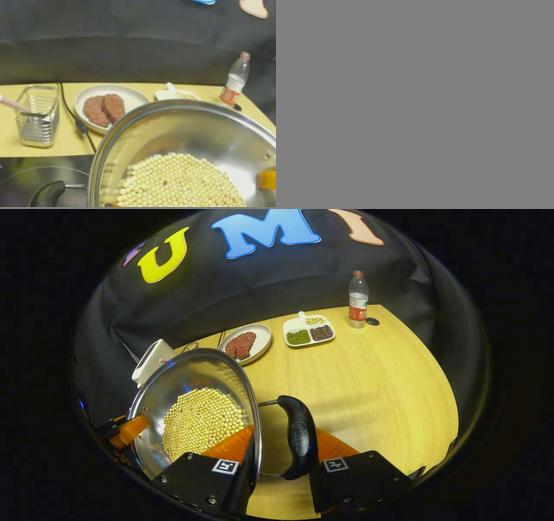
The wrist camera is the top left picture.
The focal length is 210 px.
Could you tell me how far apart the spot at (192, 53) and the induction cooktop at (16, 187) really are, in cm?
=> About 72.2 cm apart.
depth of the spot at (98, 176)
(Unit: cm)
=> Its depth is about 13.7 cm.
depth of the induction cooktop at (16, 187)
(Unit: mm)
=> I'd estimate 255 mm.
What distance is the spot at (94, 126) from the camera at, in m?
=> It's 0.476 m away.
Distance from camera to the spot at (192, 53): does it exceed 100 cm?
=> No.
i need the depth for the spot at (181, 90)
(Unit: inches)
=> Somewhere near 28.2 in.
